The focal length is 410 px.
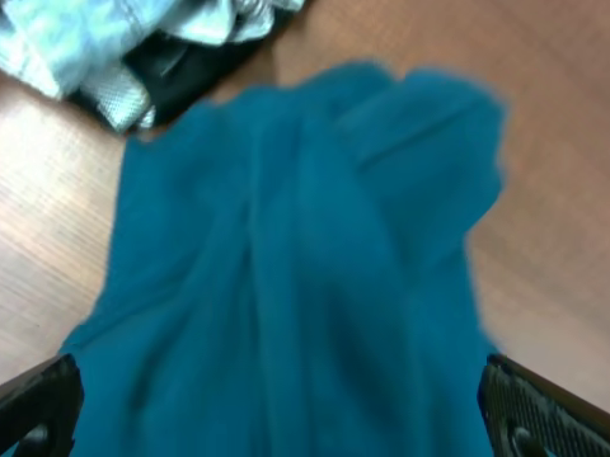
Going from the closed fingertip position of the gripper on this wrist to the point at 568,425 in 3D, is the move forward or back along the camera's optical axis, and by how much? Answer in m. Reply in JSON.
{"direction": "back", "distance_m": 0.026}

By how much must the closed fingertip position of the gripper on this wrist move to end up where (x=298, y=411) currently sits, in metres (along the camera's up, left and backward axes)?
(-0.058, -0.002, -0.110)

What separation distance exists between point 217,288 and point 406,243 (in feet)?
0.351

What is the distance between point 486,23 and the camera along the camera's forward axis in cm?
26.9

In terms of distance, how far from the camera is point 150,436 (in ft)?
0.612

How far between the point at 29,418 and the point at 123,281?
0.123 m

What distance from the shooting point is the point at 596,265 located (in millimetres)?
281

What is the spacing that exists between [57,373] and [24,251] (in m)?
0.126

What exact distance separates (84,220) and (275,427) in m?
0.136

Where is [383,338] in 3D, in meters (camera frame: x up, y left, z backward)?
(-0.057, -0.040, -0.216)

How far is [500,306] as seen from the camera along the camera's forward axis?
256 millimetres

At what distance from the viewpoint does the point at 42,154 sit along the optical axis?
186 millimetres

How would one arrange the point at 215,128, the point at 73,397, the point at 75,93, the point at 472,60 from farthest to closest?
the point at 472,60, the point at 215,128, the point at 75,93, the point at 73,397

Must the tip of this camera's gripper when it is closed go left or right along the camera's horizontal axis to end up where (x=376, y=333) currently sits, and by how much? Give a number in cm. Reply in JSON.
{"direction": "right", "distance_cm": 4.3}

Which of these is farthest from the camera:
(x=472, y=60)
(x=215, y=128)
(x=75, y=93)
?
(x=472, y=60)

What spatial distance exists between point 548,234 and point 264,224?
0.612 feet

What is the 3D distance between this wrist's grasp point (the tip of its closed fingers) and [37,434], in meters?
0.051

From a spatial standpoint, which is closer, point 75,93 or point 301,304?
point 75,93

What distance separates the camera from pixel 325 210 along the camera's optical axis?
0.218m

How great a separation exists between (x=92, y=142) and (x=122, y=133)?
0.015m

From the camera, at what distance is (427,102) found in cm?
24.5

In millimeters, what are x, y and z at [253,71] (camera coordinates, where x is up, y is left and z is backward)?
(84, 28, -220)

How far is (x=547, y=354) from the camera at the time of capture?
26.4 cm

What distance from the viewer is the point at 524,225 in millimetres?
266

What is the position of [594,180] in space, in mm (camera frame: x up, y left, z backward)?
(32, -195, -286)

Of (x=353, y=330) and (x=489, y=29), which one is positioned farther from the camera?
(x=489, y=29)
